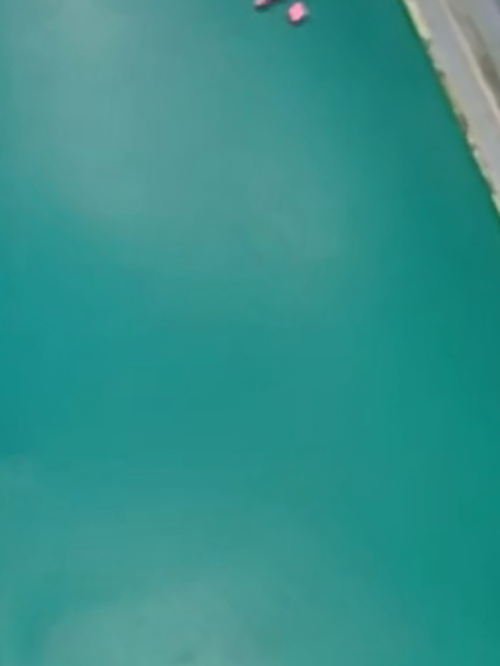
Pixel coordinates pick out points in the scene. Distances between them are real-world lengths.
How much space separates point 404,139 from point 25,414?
0.746 ft

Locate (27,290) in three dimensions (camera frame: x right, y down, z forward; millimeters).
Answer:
(-108, -20, 546)

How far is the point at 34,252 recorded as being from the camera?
1.787ft

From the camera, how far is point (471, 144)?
0.429 meters

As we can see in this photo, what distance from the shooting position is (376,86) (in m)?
0.485

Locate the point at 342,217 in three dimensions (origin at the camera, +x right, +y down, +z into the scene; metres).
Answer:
(0.040, -0.049, 0.491)

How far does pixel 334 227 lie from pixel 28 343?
0.164 meters

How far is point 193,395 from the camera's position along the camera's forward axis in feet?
1.827

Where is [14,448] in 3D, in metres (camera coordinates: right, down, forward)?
(-0.117, 0.058, 0.546)

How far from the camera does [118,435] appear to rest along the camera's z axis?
546 mm

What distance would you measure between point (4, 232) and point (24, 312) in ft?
0.127

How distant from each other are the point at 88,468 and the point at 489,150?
245mm

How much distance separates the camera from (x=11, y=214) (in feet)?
1.771

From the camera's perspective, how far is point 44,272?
54.6 cm

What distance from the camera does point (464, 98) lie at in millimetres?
447

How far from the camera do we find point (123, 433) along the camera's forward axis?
54.7cm

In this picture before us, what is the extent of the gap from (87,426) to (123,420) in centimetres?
1.8

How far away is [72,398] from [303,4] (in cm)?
21.2
